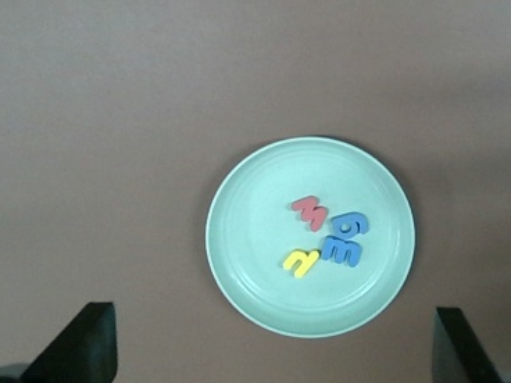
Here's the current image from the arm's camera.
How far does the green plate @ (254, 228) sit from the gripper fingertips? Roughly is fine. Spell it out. fifteen inches
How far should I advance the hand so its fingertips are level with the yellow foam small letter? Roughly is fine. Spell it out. fourteen inches
